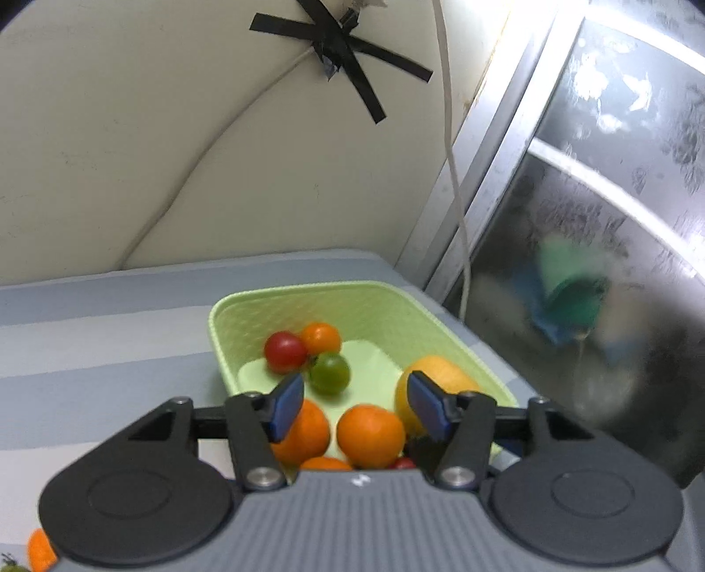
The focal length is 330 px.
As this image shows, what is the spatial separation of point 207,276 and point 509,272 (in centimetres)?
41.6

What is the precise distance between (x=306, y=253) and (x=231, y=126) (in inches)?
7.60

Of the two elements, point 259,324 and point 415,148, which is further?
point 415,148

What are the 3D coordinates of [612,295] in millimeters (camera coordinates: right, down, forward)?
(341, -6, 346)

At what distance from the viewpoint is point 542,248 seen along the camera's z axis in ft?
1.373

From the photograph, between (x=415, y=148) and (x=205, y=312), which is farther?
(x=415, y=148)

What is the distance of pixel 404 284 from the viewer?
1.441ft

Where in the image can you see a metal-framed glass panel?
[594,219]

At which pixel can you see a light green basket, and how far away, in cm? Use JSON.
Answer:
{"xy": [308, 291], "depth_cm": 24.1}

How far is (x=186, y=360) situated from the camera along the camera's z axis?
0.209 metres

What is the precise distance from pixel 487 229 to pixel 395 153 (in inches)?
7.64

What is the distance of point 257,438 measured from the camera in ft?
0.242

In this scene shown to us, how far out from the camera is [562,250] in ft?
1.299

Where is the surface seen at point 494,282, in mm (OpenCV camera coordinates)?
(214, -27, 488)

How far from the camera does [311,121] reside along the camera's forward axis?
11.85 inches

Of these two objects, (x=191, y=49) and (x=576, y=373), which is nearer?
(x=191, y=49)

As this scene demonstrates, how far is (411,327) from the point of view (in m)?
0.272

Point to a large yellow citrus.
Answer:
[440,378]

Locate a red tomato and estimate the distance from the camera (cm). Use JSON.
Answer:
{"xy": [284, 352], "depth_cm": 21.5}

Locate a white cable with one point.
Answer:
(449,145)

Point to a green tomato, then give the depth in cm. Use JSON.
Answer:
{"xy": [329, 373], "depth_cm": 21.3}

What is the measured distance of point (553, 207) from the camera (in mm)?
393

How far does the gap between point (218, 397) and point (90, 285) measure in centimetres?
17.7
